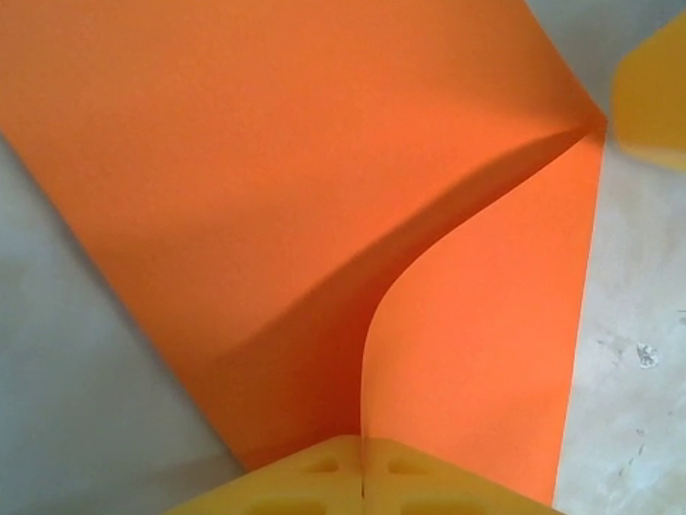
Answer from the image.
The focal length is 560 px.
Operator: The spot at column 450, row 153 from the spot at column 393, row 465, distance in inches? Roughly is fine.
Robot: 2
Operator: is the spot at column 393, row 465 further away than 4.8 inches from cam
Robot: No.
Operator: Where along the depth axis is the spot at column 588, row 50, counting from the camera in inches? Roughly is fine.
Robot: 5
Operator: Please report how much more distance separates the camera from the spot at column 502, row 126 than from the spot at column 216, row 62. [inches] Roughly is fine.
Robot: 1
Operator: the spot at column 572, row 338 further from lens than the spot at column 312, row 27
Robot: Yes.
